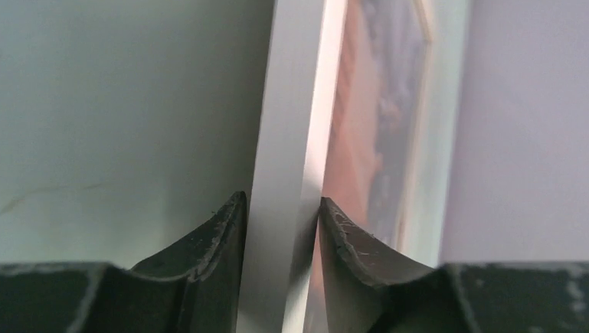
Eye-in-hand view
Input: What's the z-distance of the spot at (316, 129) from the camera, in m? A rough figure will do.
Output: Somewhere near 0.12 m.
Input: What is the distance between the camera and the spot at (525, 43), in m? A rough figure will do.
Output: I'd say 0.68 m.
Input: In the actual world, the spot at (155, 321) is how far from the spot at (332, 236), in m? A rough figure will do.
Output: It's about 0.06 m.
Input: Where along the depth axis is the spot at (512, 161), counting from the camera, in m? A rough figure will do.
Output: The depth is 0.70 m.
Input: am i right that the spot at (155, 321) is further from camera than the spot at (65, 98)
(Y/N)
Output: N
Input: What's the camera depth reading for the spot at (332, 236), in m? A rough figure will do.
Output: I'd estimate 0.10 m.
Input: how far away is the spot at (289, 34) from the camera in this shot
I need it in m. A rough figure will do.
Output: About 0.11 m.
